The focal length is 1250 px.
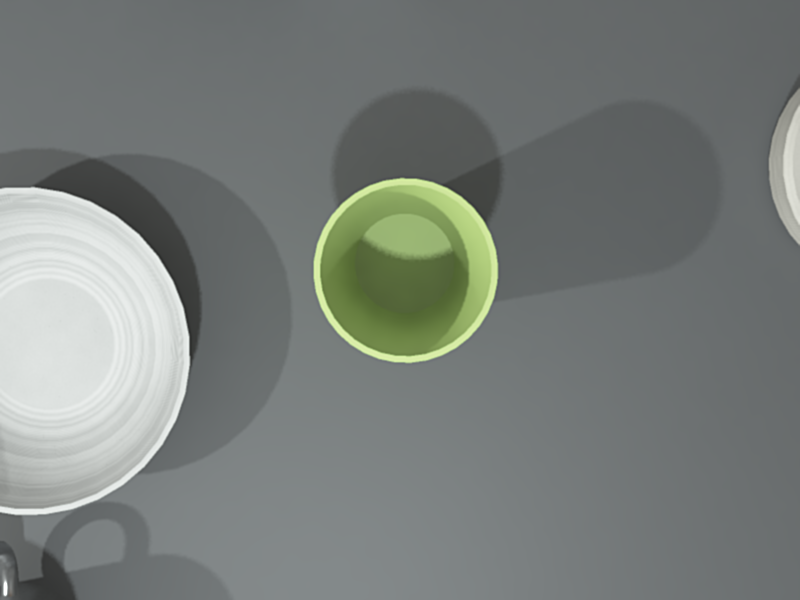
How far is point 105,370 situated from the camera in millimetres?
725

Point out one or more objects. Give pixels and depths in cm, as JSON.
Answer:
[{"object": "cup", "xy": [405, 270], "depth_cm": 72.2}]

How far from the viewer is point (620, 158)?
72.2cm

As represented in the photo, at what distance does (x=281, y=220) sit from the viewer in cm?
72.4

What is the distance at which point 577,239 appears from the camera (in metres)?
0.725

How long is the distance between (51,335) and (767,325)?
1.367ft

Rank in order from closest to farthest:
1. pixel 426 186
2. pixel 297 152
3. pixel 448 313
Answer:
pixel 426 186 < pixel 448 313 < pixel 297 152

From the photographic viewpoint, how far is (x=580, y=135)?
72.1cm

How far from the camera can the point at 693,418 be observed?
0.732m

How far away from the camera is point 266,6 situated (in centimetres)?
71.6

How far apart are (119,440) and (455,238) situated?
0.222 metres

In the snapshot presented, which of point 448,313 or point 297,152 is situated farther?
point 297,152

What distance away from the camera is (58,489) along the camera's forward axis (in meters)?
0.697

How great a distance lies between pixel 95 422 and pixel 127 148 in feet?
0.524

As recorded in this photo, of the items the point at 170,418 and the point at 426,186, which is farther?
the point at 170,418

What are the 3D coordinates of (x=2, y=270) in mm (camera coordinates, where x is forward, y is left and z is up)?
(719, 229, 17)

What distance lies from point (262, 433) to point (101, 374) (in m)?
0.099

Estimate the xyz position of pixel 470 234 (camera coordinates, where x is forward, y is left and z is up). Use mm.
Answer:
(647, -37, 34)
